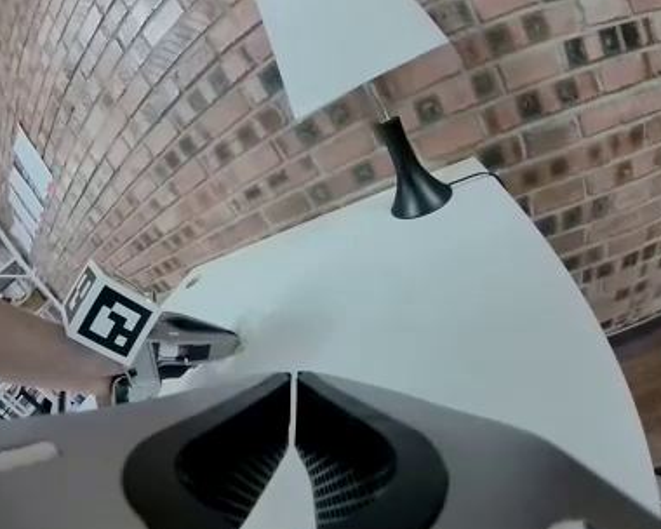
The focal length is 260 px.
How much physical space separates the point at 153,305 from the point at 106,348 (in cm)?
5.9

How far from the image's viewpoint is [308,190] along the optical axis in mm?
541

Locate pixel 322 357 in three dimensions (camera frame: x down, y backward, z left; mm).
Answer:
(94, -259, 7)

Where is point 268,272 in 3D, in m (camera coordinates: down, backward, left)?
(0.015, -0.477, 0.114)

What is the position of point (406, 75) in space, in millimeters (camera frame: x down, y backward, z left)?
(-309, -372, -134)

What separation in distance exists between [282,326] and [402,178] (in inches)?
10.61

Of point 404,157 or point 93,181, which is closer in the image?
point 404,157

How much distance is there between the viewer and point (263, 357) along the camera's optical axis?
299 millimetres

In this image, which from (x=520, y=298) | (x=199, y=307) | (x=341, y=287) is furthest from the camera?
(x=199, y=307)

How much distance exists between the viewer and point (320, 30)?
0.209 metres

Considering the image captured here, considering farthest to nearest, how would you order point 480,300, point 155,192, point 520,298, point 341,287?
1. point 155,192
2. point 341,287
3. point 480,300
4. point 520,298

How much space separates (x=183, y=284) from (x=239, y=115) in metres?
0.505

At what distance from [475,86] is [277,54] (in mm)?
327

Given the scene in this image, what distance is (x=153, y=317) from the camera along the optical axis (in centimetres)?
20.9

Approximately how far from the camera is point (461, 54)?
1.093 feet

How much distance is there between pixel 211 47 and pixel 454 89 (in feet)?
1.485

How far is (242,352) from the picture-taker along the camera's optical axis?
12.83 inches

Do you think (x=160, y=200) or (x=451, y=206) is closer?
(x=451, y=206)

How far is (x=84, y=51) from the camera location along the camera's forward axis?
0.370 meters

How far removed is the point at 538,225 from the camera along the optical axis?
482 millimetres

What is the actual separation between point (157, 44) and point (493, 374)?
0.743 m

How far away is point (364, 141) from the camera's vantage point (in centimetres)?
45.7

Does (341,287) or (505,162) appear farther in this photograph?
(505,162)
